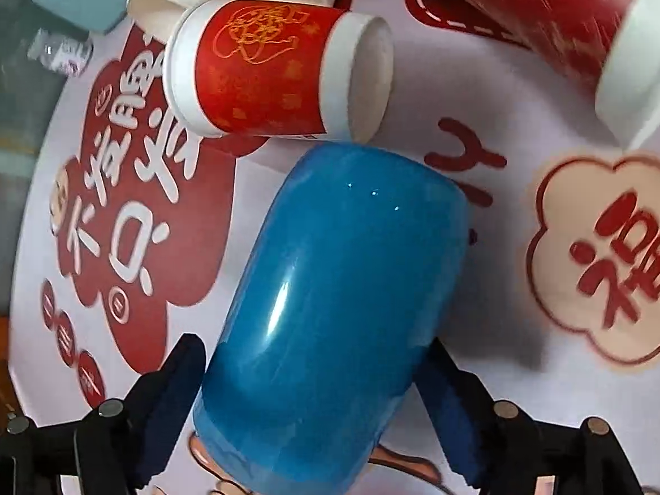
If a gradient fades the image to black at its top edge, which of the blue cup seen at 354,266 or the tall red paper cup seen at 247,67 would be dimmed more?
The tall red paper cup

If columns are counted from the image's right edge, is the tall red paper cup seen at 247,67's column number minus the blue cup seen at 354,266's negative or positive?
Positive

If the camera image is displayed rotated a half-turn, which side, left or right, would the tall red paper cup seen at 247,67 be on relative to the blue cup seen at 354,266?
Right

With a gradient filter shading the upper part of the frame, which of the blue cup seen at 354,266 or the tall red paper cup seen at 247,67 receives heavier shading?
The tall red paper cup

